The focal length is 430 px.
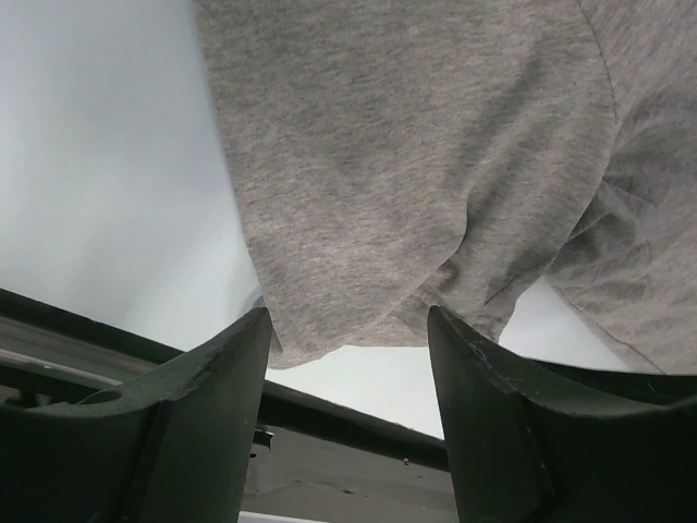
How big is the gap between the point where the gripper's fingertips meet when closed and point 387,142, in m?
0.07

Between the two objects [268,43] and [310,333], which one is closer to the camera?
[268,43]

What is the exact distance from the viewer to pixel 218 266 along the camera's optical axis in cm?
19.6

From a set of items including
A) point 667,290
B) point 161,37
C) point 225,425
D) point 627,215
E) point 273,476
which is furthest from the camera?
point 273,476

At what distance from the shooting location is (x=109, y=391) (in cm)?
7.9

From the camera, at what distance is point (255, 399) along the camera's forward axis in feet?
0.42

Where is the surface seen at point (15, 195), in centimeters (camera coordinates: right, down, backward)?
(-12.8, -2.6, -16.0)

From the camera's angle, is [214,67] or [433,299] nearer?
[214,67]

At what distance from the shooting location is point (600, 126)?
0.580ft

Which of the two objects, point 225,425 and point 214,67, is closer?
point 225,425

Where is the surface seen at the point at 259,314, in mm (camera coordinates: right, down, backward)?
(-29, 16, -138)

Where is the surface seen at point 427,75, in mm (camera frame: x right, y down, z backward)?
(27, -66, -150)

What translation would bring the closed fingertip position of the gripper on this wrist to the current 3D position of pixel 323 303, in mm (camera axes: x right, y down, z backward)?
(-11, 2, -59)

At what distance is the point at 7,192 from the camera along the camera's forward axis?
15.9cm

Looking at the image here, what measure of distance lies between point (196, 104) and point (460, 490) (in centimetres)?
14.9

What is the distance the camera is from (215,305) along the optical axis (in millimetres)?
213

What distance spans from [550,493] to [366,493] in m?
0.38

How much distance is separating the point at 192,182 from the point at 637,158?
0.20 meters

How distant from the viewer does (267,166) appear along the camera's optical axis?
161mm

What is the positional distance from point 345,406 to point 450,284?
13.3cm

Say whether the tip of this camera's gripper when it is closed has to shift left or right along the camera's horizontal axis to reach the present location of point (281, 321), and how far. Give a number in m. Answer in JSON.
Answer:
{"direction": "left", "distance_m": 0.033}

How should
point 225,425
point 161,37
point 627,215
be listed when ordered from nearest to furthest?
point 225,425 → point 161,37 → point 627,215

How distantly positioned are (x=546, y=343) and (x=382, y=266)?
0.16 m

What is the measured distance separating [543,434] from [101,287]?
0.20 m

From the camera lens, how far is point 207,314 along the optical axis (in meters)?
0.22

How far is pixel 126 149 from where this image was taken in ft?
0.51

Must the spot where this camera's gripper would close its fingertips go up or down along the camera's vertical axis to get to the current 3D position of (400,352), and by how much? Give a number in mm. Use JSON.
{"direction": "down", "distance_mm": 38}
